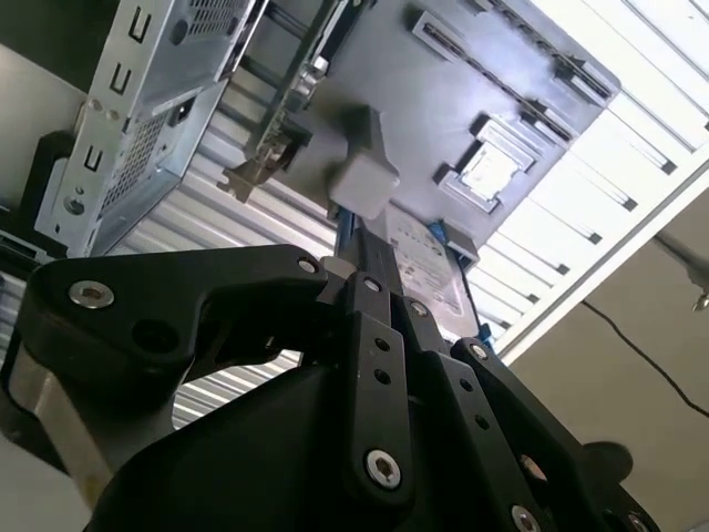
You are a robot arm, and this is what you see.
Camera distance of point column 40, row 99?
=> approximately 0.187 m
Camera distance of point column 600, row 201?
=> approximately 0.375 m
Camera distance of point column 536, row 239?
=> approximately 0.396 m
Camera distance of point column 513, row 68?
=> approximately 0.313 m
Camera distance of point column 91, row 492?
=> approximately 0.061 m
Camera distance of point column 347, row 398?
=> approximately 0.073 m
